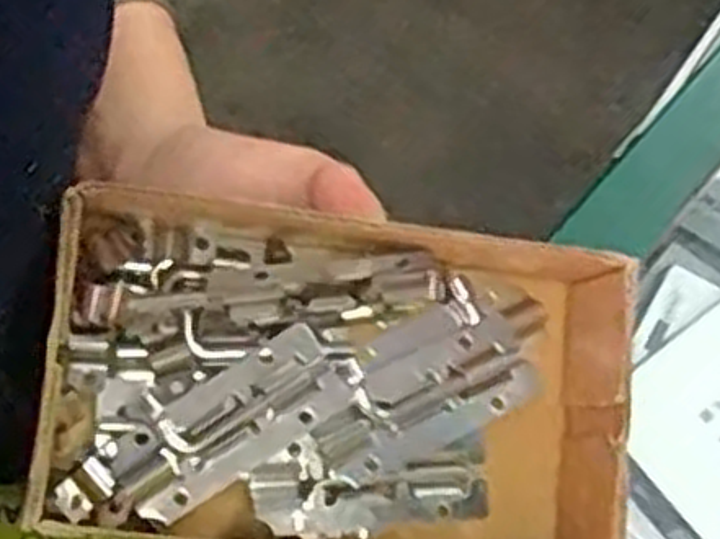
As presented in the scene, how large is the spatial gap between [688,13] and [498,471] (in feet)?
4.695

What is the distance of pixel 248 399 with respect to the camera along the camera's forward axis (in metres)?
0.325

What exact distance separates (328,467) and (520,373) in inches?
2.47

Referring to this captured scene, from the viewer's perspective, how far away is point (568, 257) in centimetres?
33.3

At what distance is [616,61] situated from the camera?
1.618 meters

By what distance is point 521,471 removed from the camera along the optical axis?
344mm

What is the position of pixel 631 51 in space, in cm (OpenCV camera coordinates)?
(36.1, -29.4, 162.3)

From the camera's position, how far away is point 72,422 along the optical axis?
317 millimetres

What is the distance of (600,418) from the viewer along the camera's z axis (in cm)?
33.2

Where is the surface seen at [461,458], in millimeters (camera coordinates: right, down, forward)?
(28, 54, 337)

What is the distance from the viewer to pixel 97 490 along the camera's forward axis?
0.308 meters

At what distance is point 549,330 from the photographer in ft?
1.186

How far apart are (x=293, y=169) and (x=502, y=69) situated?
1.356 meters

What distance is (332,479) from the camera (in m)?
0.326

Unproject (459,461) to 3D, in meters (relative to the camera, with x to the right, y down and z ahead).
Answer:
(0.028, 0.055, 0.338)

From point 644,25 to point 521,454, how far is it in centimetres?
139.7
